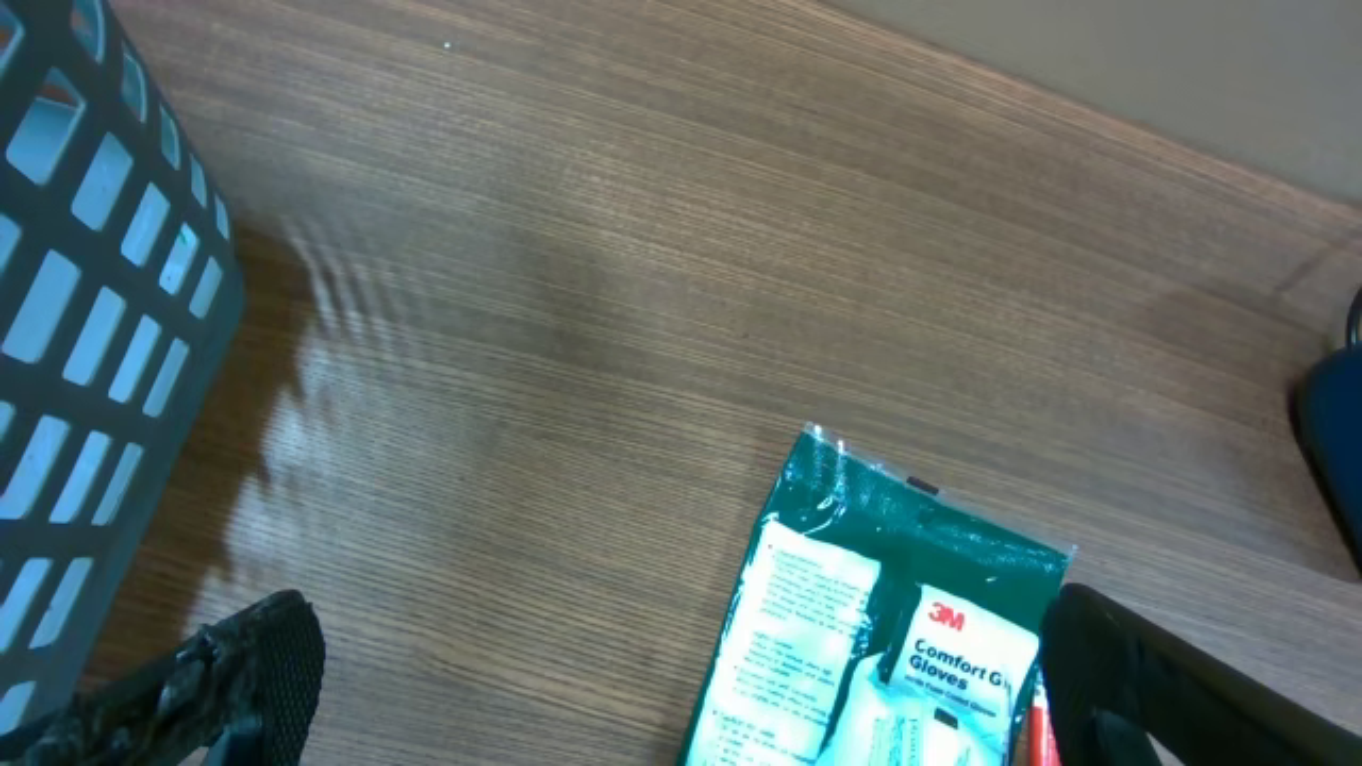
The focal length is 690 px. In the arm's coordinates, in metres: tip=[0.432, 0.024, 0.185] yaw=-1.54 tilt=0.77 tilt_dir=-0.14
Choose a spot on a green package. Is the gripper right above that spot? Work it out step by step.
Green package: at (873, 667)
Spot straight below the gripper: (599, 606)
Error right in the picture ≈ 0.111 m
Error up in the picture ≈ -0.022 m
Picture right, in the arm's axes = (cos(yaw), sin(yaw)) = (cos(-1.54), sin(-1.54)) = (0.031, -1.000)
Picture up, in the arm's axes = (-sin(yaw), cos(yaw)) = (1.000, 0.031)
Move = error right · picture right + error up · picture up = 0.111 · (0.031, -1.000) + (-0.022) · (1.000, 0.031) = (-0.019, -0.112) m
Target = tip + move = (0.432, 0.024) + (-0.019, -0.112) = (0.413, -0.088) m
Length of the move = √((-0.019)² + (-0.112)²) = 0.114 m
Lined up (within 0.02 m)? 0.114 ≥ 0.02, so no
